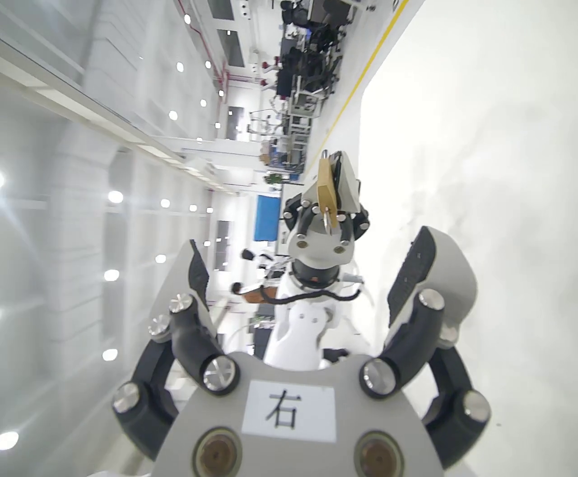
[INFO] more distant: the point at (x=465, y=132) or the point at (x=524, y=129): the point at (x=465, y=132)
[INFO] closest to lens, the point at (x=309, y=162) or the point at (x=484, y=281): the point at (x=484, y=281)
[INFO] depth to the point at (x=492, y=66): 22.4 centimetres
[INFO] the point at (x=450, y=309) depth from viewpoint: 8.1 centimetres
